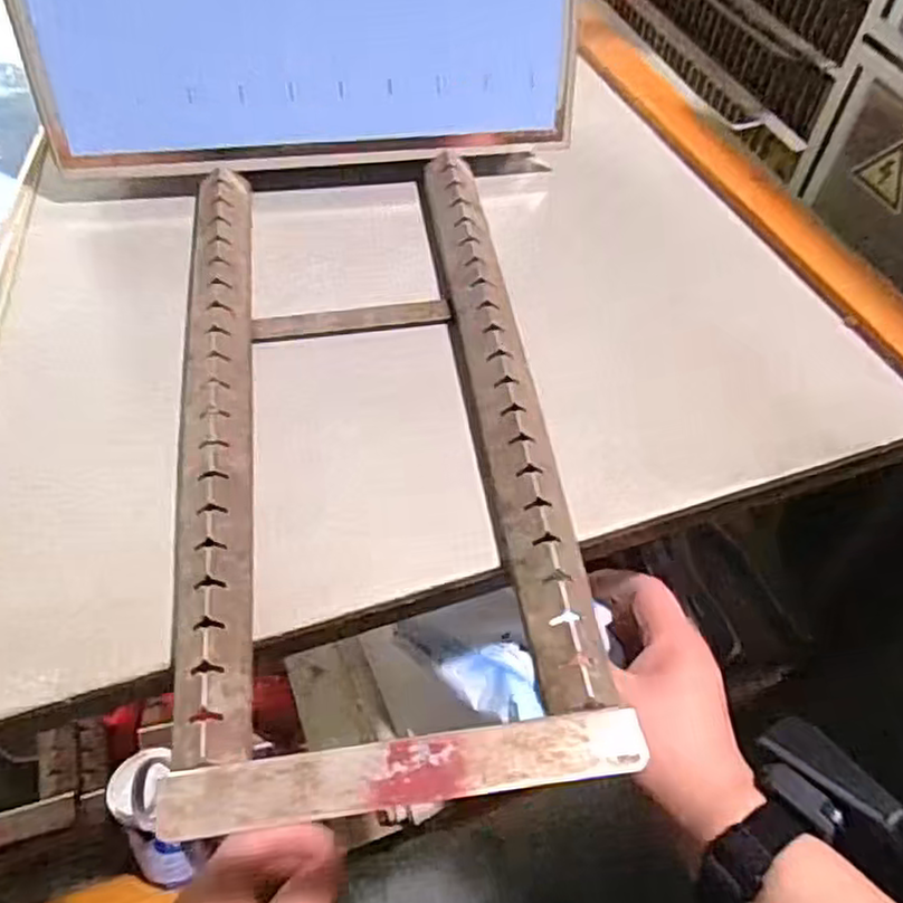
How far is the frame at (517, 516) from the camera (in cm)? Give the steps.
Edge pixels: (431, 161), (426, 806)
Actual size: about 32.9 cm
Size in pixels = sqrt((431 - 426)^2 + (806 - 161)^2) = 645 px
Focal length: about 770 px
Distance = focal length * actual size / size in pixels = 770 * 32.9 / 645 = 39.3 cm
